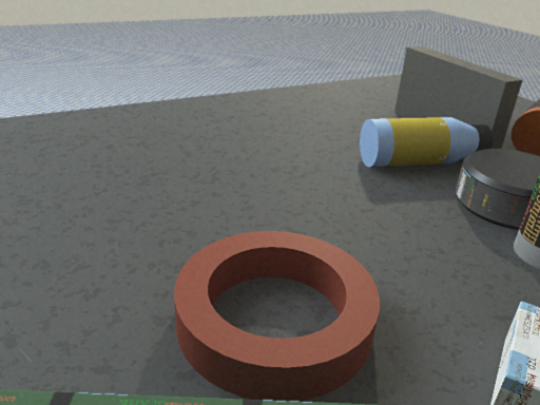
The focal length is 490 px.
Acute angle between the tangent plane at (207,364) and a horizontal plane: 90°
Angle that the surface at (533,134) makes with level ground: 90°
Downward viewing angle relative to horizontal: 30°
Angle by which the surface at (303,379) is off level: 90°
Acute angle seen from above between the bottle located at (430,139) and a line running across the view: 11°
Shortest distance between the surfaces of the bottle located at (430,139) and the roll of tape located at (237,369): 15.7 cm
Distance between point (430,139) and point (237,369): 30.3 cm
